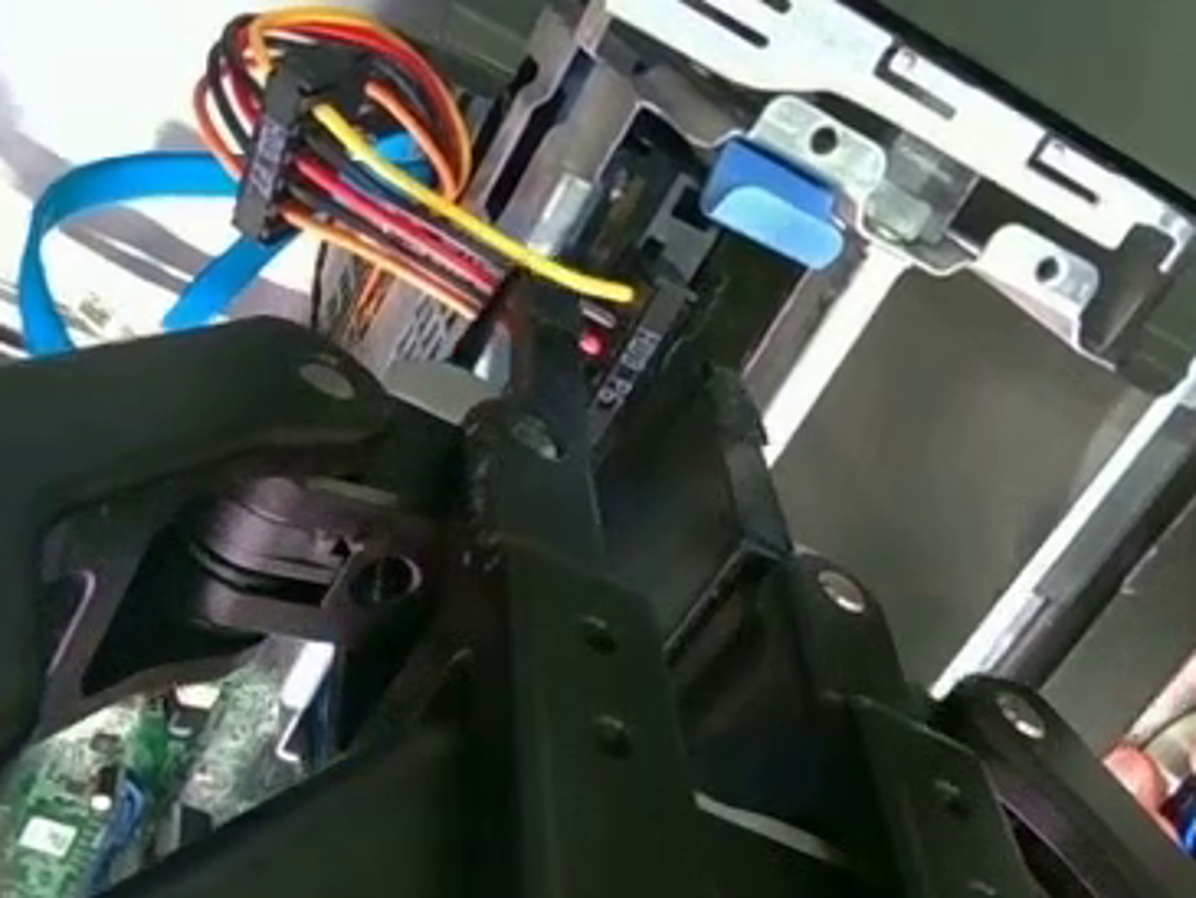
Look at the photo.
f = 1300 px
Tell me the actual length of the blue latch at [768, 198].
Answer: 1.8 centimeters
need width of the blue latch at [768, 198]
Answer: 1.0 centimeters
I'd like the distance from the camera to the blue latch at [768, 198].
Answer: 15.0 centimeters
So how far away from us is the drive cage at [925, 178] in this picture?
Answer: 15.7 centimeters
